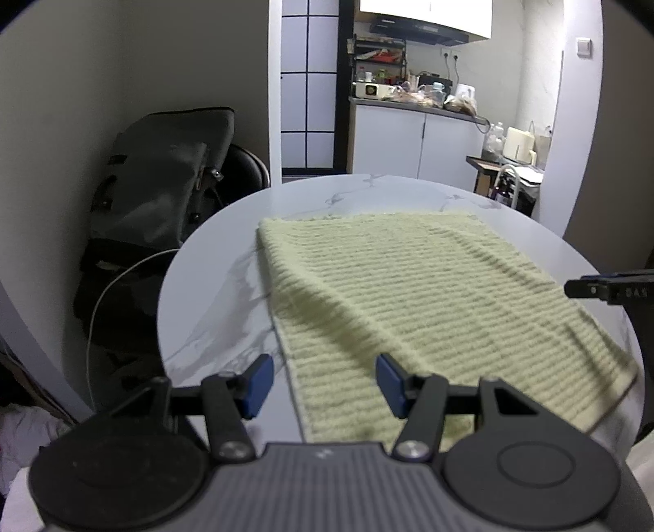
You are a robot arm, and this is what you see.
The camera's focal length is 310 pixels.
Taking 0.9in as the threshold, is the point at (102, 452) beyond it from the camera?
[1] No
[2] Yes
[2] Yes

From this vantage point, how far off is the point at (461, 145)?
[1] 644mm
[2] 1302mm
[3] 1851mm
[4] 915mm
[3] 1851mm

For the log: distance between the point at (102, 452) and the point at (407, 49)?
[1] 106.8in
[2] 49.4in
[1] 106.8in

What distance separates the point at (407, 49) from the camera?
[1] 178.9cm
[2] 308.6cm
[1] 178.9cm

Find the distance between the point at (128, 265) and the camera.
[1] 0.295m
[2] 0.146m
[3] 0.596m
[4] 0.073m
[3] 0.596m

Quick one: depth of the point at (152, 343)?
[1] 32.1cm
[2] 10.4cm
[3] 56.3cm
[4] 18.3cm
[3] 56.3cm

